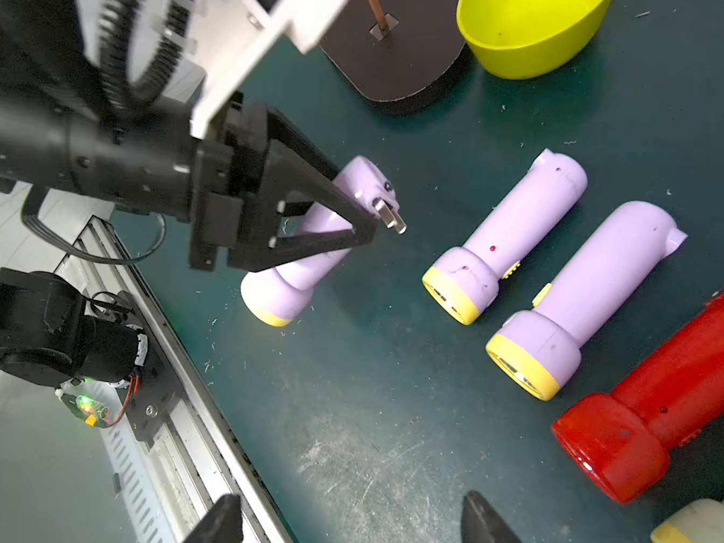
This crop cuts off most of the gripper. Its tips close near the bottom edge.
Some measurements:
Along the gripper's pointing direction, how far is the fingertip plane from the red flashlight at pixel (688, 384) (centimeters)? 8.3
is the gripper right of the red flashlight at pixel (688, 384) No.
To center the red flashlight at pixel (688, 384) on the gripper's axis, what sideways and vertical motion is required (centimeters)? 16.9 to the right / 2.4 down
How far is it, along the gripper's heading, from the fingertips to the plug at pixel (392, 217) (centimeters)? 16.4
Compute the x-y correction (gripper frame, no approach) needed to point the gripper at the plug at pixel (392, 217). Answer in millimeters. 28 to the right / 34 up
